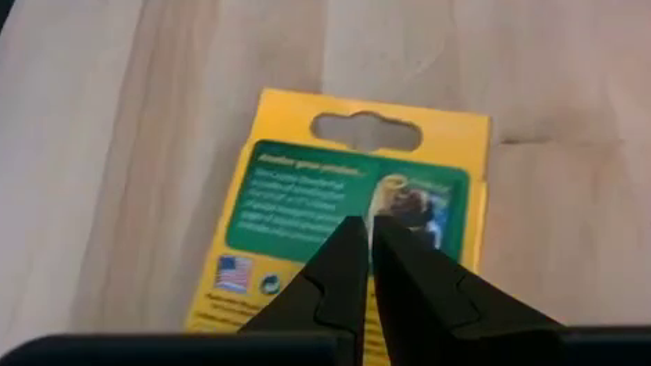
the spot at pixel <265, 283> depth value (centimetres) ... 11.8
d(the spot at pixel <92, 326>, the spot at pixel <331, 85>) (centimetres) ... 10.5
farther from camera (the spot at pixel <220, 17> vs the spot at pixel <92, 326>) ... spot at pixel <220, 17>
